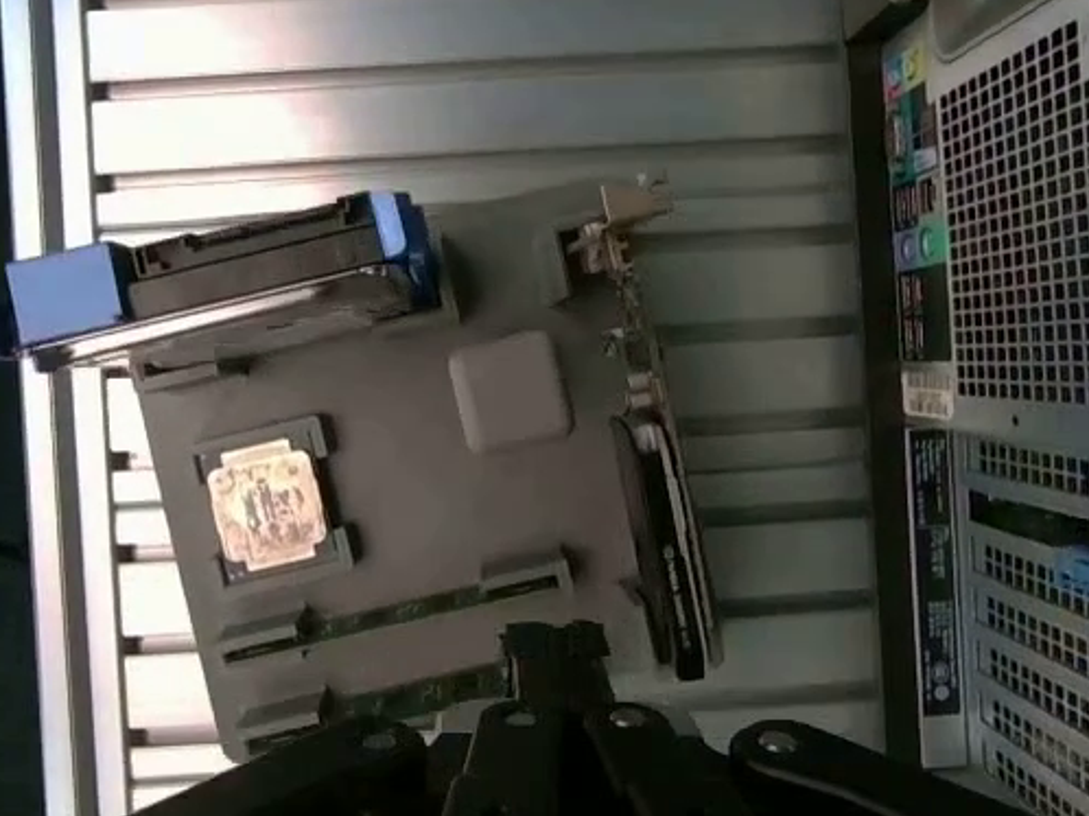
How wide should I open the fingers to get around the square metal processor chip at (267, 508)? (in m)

~0.042 m

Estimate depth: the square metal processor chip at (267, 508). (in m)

~0.348 m

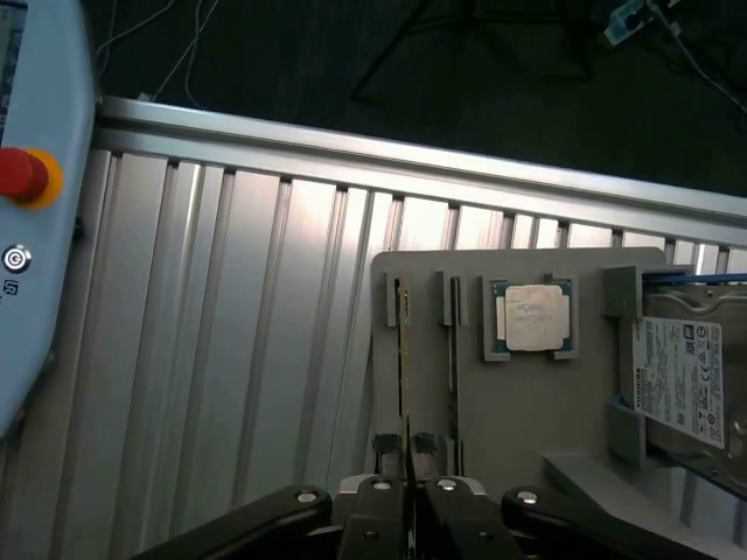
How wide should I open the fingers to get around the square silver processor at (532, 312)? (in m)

~0.048 m

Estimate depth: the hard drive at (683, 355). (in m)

~0.248 m

